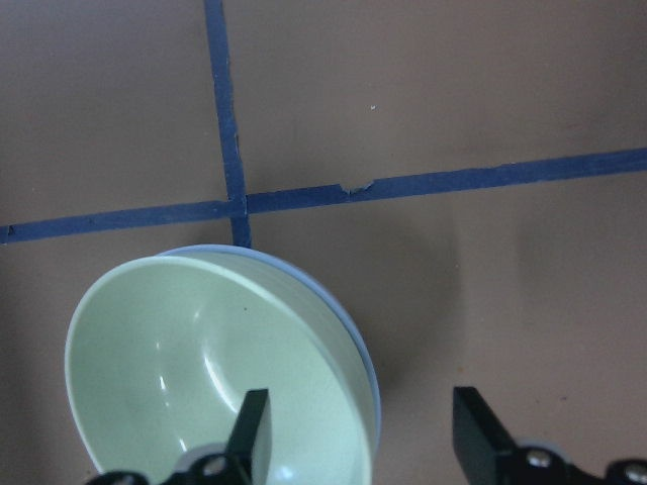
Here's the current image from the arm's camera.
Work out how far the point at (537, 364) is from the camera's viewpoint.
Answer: Roughly 22.6 centimetres.
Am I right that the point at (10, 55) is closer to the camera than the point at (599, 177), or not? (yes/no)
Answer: No.
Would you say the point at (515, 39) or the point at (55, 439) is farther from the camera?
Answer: The point at (55, 439).
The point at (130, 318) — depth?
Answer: Roughly 21.3 centimetres.
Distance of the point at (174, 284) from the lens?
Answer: Roughly 21.4 centimetres.
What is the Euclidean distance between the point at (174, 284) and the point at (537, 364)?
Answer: Roughly 17.6 centimetres.
